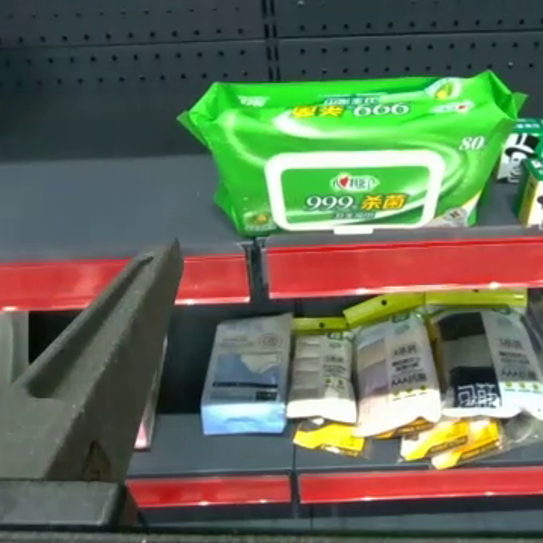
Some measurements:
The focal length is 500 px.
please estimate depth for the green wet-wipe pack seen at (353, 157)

12.2 inches

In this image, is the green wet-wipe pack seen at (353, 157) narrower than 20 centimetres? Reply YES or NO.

YES

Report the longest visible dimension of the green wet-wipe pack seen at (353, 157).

7.2 inches

